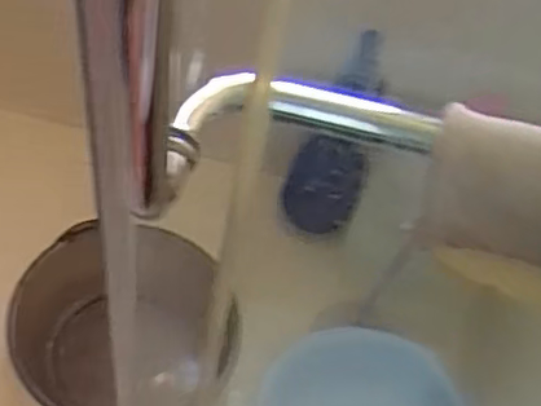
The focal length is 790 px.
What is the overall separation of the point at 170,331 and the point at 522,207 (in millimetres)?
958

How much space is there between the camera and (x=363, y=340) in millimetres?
1369

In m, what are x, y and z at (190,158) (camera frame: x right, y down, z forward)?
(-0.046, -0.025, 0.458)

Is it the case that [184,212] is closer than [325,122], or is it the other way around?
[325,122]

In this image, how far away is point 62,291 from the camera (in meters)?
1.40

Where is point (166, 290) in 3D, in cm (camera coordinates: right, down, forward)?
(-18.4, 15.4, 137.6)

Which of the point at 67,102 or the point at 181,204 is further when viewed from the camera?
the point at 67,102

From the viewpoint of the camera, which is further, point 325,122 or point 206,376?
point 206,376

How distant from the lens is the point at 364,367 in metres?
1.36

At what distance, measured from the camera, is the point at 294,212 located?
142.4 centimetres

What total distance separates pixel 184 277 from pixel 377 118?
3.019 feet

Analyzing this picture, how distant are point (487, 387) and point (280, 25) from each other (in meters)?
0.64

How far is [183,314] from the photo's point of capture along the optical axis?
4.509ft

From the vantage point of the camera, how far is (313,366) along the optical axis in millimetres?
1390

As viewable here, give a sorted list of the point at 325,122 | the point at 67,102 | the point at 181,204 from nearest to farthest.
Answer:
the point at 325,122 < the point at 181,204 < the point at 67,102

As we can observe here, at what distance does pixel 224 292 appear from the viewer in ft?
4.50

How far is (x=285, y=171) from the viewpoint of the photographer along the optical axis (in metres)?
1.36

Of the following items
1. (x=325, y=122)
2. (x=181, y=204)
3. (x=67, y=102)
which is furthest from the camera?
(x=67, y=102)

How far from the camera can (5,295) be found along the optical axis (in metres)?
1.47

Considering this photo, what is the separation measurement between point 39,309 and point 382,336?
24.38 inches

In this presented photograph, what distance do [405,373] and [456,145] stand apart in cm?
91.5

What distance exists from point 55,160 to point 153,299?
58.5 cm

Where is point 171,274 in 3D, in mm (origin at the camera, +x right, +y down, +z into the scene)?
(-173, 126, 1369)
